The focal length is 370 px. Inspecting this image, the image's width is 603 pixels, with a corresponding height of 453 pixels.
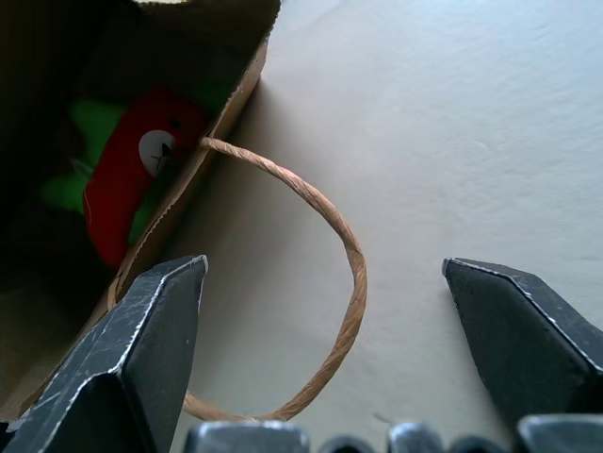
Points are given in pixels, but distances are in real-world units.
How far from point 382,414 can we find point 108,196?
0.513 ft

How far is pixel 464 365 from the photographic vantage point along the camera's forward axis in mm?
97

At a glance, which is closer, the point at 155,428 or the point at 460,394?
the point at 155,428

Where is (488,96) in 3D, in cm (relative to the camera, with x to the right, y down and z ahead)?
(6.3, -4.3, 12.1)

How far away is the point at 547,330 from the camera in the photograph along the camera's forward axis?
6.4 cm

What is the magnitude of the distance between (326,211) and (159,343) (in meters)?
0.051

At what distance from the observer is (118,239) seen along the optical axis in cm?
18.4

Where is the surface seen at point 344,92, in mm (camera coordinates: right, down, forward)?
(21, -60, 165)

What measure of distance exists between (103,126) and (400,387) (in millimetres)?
191

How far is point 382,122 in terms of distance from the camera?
0.146 metres

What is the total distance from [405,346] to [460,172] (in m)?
0.058

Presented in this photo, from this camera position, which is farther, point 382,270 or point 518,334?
point 382,270

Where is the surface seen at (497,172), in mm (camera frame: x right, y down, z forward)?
(61, -17, 112)

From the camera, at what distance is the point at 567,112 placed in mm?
105

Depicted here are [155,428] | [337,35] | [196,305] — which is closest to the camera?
[155,428]

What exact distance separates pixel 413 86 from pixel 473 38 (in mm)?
25

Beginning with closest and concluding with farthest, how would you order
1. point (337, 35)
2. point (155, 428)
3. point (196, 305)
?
point (155, 428), point (196, 305), point (337, 35)

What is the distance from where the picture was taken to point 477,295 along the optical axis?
3.40 inches

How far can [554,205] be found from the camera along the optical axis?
10.0 cm

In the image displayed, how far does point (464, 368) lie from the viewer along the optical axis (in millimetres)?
97

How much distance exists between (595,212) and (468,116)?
48mm

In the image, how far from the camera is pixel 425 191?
0.124 m

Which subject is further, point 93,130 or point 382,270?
point 93,130
